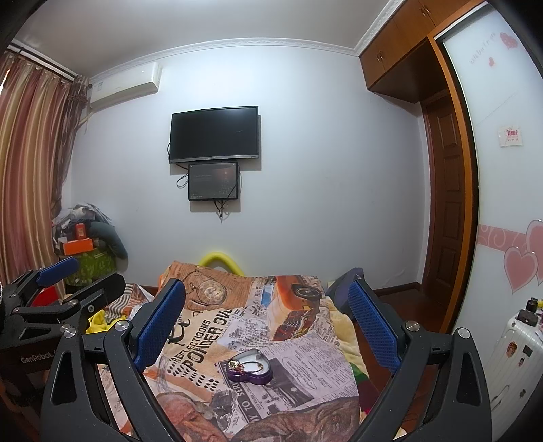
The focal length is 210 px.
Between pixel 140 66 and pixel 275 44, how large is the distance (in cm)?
130.7

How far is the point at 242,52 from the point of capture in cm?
145.8

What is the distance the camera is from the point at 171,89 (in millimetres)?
1477

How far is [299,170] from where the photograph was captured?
1621mm

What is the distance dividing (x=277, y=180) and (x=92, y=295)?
1.595 metres

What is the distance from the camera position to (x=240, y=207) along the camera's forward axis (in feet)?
5.382

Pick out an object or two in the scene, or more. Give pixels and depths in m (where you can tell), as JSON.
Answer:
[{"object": "white suitcase", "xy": [512, 360]}, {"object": "bedspread", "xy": [217, 337], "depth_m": 0.519}]

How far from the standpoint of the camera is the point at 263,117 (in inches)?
61.28

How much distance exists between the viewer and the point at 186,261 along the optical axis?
1.673 metres

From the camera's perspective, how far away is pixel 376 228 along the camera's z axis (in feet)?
5.618

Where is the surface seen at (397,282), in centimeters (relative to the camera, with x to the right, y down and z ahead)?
(139.5, 60.4, 180.9)

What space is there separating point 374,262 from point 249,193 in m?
1.301

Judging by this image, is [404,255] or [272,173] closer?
[272,173]

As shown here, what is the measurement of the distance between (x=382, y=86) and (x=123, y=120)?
2.460m

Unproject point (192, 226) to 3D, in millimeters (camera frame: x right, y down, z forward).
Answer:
(-584, 12, 1642)

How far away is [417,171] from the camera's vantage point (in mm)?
1661

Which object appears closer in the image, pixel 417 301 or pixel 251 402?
pixel 251 402

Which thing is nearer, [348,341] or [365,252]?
[348,341]
